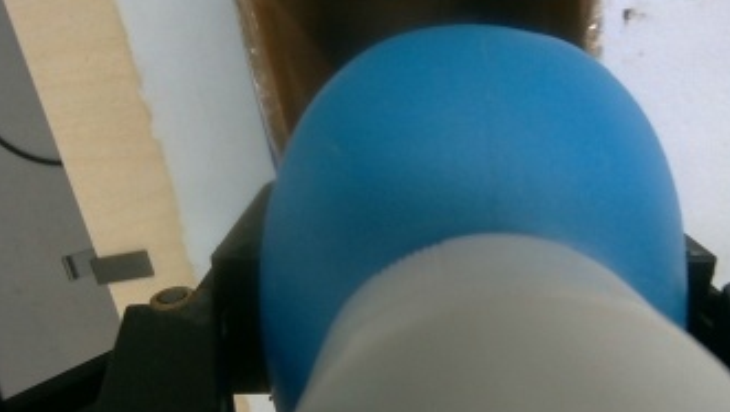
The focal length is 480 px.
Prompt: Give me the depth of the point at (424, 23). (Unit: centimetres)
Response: roughly 27.9 cm

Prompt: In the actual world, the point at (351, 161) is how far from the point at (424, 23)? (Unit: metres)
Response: roughly 0.224 m

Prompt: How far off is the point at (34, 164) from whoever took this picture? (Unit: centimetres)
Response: roughly 89.9 cm

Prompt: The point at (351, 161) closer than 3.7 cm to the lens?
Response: no

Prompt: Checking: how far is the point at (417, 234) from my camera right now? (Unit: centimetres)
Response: roughly 7.7 cm

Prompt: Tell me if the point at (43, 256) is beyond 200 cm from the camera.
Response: no

